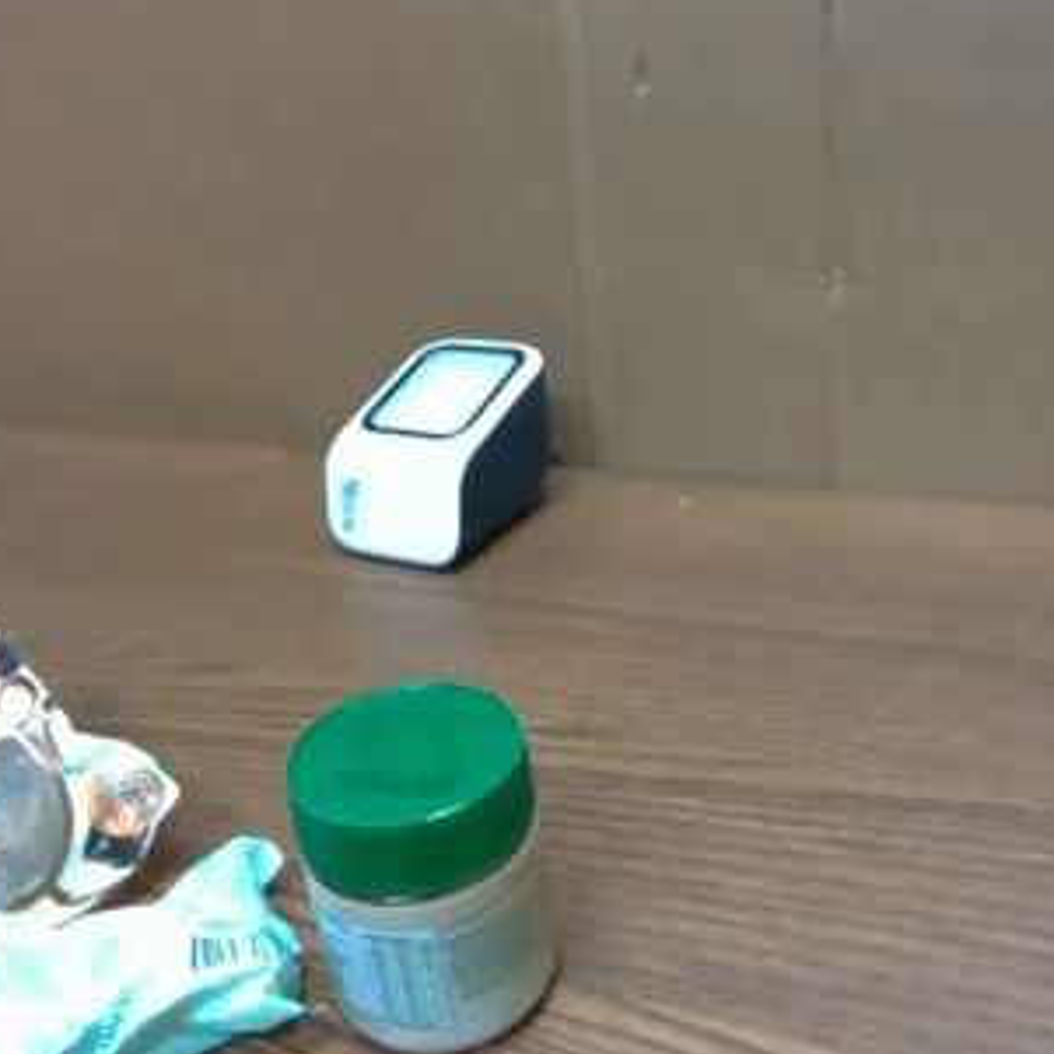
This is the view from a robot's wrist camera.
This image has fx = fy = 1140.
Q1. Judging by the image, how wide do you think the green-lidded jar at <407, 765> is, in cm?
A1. Roughly 6.1 centimetres.

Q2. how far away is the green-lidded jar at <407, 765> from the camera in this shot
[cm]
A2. That's 30.3 centimetres.

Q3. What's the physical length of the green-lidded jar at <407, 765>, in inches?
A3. My estimate is 4.0 inches.

